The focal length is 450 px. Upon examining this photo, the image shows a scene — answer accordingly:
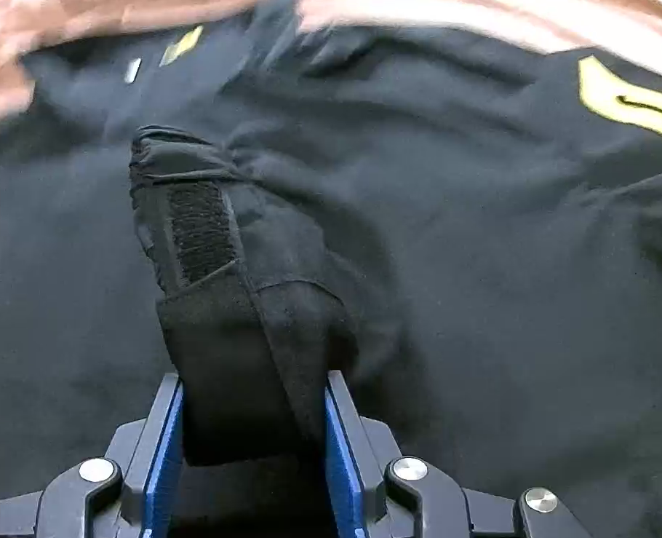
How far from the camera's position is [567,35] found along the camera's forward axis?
29.9 centimetres

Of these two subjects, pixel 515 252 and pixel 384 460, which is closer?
pixel 384 460

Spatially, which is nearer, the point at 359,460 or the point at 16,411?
the point at 359,460

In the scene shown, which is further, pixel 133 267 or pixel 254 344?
pixel 133 267

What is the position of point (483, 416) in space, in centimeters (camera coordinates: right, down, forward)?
(5.2, 4.8, 13.8)

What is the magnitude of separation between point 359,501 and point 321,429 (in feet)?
0.136

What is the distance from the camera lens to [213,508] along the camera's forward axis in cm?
12.6

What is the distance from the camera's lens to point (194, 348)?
4.24 inches

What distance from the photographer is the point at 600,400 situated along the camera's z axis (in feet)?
0.441

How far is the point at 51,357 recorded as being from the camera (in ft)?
0.530

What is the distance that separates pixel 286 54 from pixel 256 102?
4.5cm

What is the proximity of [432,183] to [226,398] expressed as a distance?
14.0 centimetres

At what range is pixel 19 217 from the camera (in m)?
0.214

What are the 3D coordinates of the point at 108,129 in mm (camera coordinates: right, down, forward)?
(-138, -90, 250)

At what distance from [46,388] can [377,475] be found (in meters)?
0.146

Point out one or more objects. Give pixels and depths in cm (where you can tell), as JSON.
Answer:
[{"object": "yellow emblem", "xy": [657, 112]}, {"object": "hook-and-loop strip", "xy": [198, 234], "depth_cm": 11.7}]

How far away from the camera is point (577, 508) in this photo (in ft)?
0.375

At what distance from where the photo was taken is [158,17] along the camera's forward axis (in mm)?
357
